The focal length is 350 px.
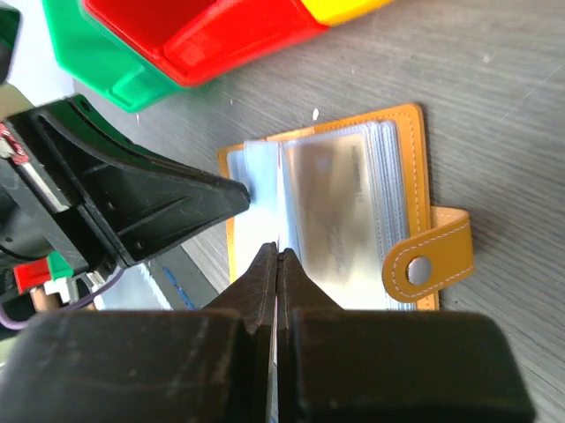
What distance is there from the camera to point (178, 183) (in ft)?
0.67

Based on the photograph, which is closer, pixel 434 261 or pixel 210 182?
pixel 434 261

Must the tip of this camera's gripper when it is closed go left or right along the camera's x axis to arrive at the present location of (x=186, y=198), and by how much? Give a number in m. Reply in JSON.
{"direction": "left", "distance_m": 0.056}

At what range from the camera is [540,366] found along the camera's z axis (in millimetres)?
120

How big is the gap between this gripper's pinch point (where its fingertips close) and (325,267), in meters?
0.04

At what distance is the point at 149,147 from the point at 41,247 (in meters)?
0.20

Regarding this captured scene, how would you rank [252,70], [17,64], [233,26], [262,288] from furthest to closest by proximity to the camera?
[17,64] → [252,70] → [233,26] → [262,288]

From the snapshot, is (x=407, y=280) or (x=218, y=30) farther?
(x=218, y=30)

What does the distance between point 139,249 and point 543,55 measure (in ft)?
0.69

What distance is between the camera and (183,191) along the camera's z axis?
20.8 cm

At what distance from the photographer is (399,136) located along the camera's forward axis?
0.14 meters

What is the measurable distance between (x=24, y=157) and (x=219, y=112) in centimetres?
12.4

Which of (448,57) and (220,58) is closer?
(448,57)

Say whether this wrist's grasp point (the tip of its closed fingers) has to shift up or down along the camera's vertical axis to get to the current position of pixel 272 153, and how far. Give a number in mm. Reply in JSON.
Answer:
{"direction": "up", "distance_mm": 51}

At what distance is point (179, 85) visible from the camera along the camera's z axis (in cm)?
21.6

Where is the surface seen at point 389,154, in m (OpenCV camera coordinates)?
(0.044, -0.023, 0.142)

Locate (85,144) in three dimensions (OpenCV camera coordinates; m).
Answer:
(-0.101, -0.034, 0.175)

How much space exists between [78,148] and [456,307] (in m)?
0.20

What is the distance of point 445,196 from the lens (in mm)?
134

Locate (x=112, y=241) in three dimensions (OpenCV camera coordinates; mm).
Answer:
(-99, 17, 198)

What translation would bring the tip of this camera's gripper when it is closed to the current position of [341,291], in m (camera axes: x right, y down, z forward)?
(0.032, 0.023, 0.026)

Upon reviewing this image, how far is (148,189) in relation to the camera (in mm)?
203

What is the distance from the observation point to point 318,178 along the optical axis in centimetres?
17.4

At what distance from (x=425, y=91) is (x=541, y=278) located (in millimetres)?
77

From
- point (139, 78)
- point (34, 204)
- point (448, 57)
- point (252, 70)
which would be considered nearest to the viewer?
point (448, 57)

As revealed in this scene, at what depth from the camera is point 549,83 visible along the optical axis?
4.00 inches

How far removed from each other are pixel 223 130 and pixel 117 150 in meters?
0.08
